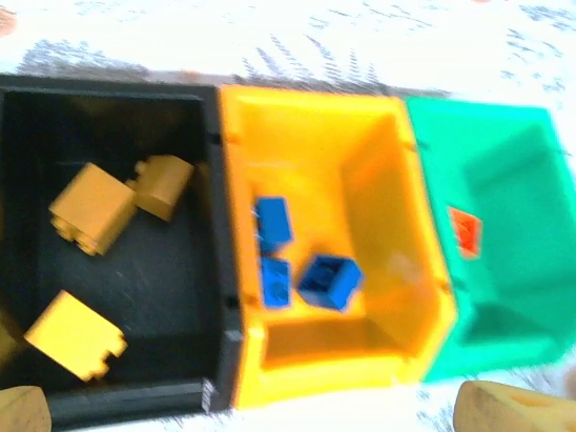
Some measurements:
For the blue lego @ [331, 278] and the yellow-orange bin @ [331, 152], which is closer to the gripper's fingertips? The blue lego
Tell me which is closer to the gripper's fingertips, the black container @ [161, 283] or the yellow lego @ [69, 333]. The yellow lego
